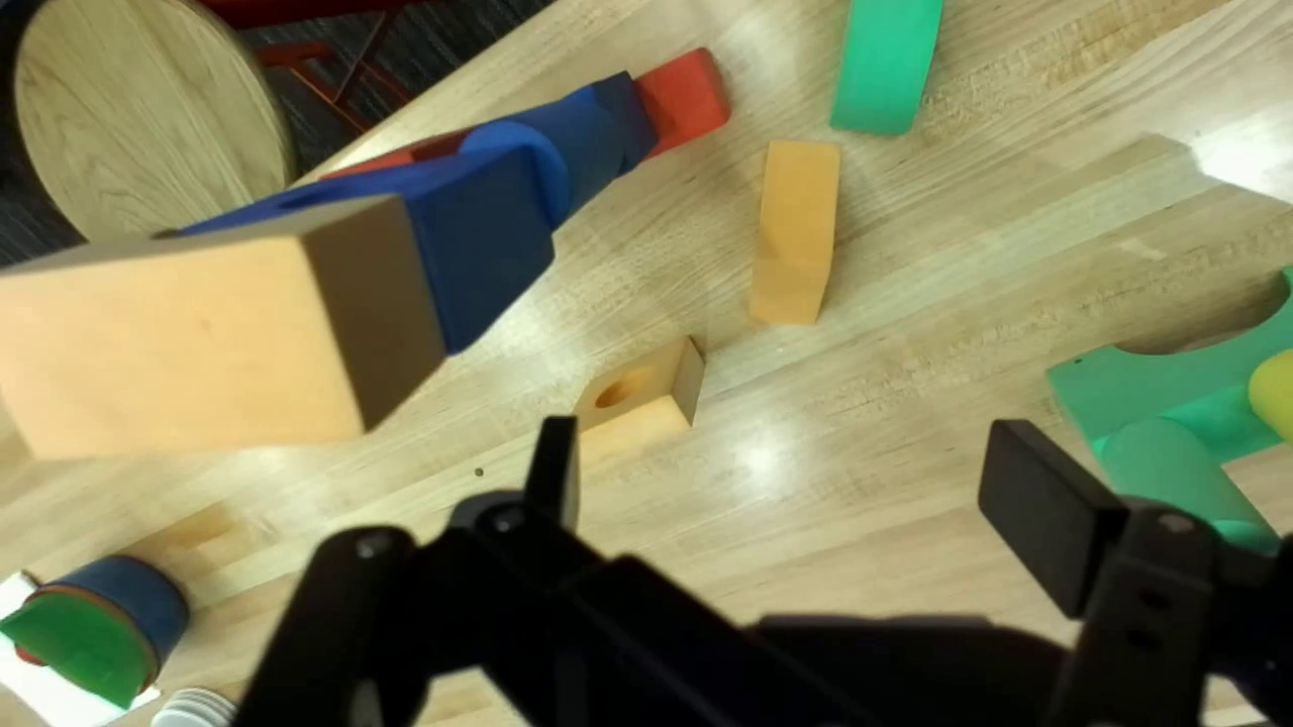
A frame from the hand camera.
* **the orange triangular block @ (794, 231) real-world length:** 0.096m
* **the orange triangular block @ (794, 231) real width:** 0.038m
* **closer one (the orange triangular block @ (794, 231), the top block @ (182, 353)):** the top block
